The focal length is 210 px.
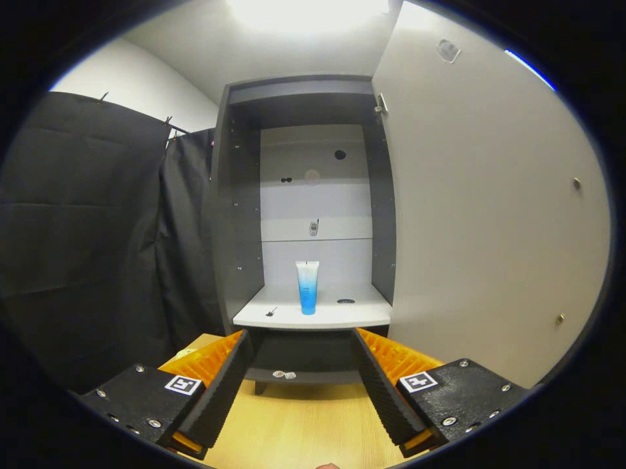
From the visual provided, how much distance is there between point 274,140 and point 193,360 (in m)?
0.382

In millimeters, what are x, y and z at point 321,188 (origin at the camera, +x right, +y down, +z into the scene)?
(15, -87, 347)

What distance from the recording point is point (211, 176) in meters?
0.198

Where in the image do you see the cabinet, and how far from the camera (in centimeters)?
(305, 208), 34.6 centimeters

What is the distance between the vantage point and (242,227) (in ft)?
0.875

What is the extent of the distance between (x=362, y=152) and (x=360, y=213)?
0.127m

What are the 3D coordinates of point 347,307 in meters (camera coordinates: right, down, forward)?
(0.043, 0.100, 0.240)

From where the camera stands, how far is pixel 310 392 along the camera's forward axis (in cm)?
25.1

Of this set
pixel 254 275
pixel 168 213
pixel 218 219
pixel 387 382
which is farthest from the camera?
pixel 168 213

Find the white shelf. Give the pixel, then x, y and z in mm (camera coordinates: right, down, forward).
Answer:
(286, 318), at (-28, 105, 214)

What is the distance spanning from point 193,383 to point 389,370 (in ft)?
0.302

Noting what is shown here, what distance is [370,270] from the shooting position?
342 mm

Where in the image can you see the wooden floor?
(298, 423)

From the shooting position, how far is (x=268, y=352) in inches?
10.84

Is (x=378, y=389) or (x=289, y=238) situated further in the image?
(x=289, y=238)

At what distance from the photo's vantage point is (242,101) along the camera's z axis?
0.215 meters

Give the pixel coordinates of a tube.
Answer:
(308, 286)

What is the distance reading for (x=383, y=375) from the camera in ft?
0.250

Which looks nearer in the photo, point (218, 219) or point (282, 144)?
point (218, 219)

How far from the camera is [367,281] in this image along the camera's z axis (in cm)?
34.2

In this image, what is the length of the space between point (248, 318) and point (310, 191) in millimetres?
240
